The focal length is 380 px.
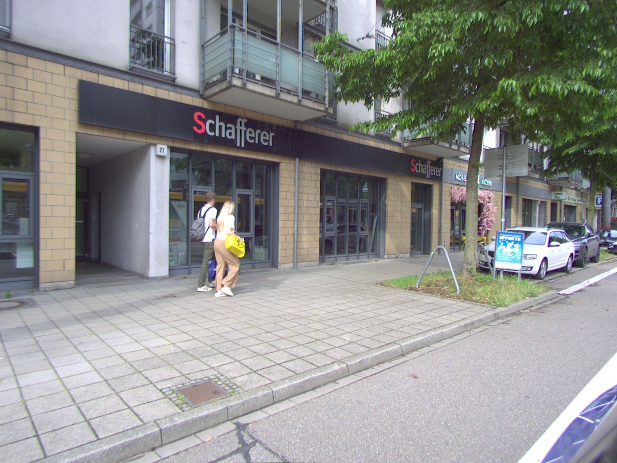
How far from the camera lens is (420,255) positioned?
639 inches

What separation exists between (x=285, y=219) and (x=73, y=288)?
223 inches

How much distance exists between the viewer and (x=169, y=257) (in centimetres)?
864

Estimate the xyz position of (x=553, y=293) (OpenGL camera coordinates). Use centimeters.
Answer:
(539, -131, -889)

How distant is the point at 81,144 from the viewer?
8.46 metres

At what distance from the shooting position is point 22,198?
694cm

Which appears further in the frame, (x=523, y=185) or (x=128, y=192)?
(x=523, y=185)

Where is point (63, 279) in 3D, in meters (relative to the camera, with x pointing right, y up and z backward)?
(-4.74, -0.90, -7.09)

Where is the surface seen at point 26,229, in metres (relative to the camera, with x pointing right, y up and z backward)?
(-5.61, 0.03, -7.25)

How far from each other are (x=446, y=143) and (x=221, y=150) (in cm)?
928

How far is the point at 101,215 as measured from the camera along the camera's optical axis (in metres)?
11.0

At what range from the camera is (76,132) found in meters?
7.30

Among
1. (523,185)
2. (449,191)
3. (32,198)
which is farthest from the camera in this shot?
(523,185)

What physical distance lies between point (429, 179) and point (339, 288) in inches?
395

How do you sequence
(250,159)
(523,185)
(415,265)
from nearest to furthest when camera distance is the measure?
(250,159) < (415,265) < (523,185)

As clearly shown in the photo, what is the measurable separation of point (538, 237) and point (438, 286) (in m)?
7.65

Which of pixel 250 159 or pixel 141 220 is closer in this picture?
pixel 141 220

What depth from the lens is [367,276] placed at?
33.1 ft

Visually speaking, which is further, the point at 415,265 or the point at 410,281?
the point at 415,265

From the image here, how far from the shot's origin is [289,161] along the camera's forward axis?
36.3ft

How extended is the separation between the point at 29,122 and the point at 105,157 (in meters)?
3.65

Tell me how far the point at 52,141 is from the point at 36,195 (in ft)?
3.55

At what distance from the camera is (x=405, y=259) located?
14191mm
